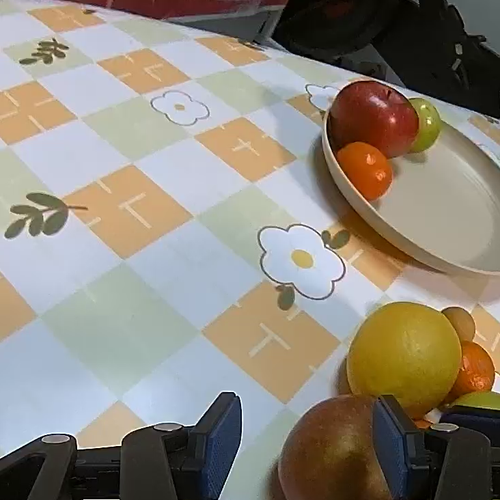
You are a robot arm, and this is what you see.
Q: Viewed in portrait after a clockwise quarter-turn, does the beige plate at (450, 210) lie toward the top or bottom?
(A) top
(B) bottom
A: (B) bottom
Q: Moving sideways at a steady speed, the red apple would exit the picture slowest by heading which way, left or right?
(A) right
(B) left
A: (B) left
